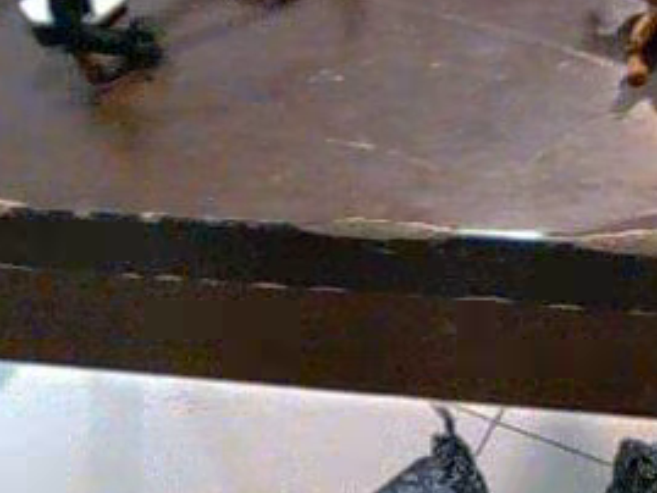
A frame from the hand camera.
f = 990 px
Relative to the camera, the point at (609, 333) sits at a depth of 18 cm.
Relative to the camera, the point at (413, 237) sits at a depth of 18 cm.
Of the point at (580, 179) and the point at (438, 452), the one with the larger depth is the point at (580, 179).
Relative to the camera, the point at (553, 228) sits at a depth of 17 cm.
As the crow flies, the point at (306, 10) to the point at (499, 1) is 4 cm.
The distance from the point at (413, 237) to the point at (438, 452) is 8 cm.
In camera coordinates, the point at (499, 1) has a depth of 22 cm.
